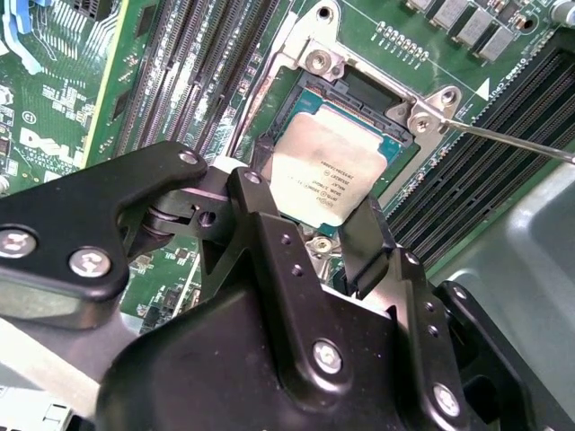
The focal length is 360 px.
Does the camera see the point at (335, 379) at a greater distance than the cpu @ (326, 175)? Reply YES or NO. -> NO
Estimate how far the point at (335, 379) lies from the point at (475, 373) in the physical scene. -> 6.2 cm
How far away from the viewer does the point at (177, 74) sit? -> 12.7 cm
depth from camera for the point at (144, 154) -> 9.7 cm
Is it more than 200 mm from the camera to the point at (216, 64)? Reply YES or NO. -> NO
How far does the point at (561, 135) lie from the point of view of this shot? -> 14.0 cm
